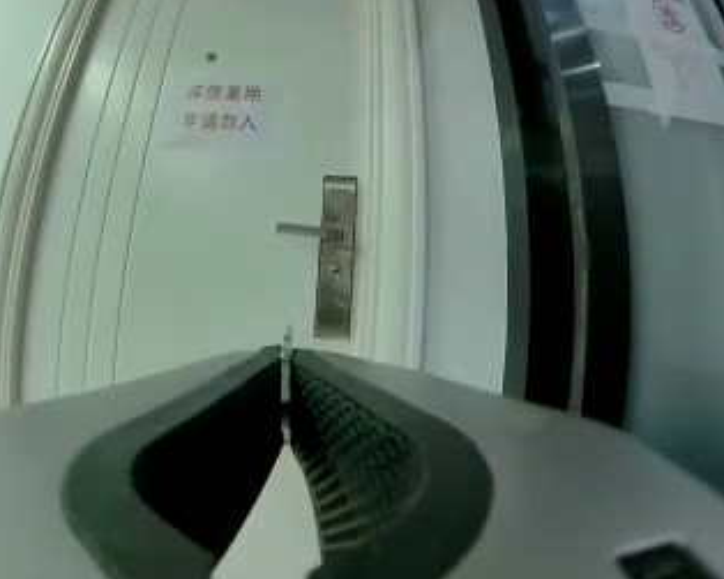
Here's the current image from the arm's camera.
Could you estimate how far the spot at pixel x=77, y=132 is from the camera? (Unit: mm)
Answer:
652 millimeters or so.
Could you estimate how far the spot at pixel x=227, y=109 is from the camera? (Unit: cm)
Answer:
Estimated at 71.1 centimeters.
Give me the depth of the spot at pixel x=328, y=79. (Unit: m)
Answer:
Depth: 0.746 meters.
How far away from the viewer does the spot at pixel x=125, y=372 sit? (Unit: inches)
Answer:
Looks like 26.7 inches.
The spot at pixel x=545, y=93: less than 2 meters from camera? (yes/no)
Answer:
Yes
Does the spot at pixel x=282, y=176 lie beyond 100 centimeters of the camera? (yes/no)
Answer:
No
